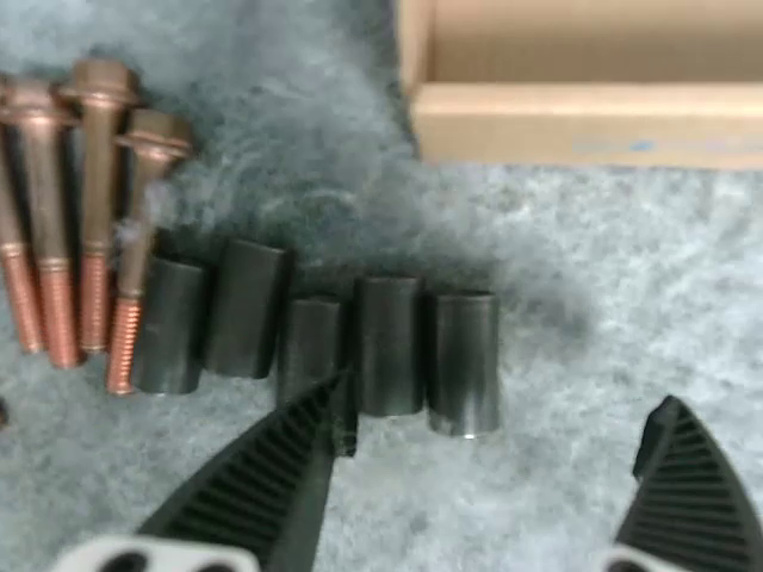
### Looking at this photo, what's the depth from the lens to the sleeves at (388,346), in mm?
125 mm.

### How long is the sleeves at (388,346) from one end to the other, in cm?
3.2 cm.

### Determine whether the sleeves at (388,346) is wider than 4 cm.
No.

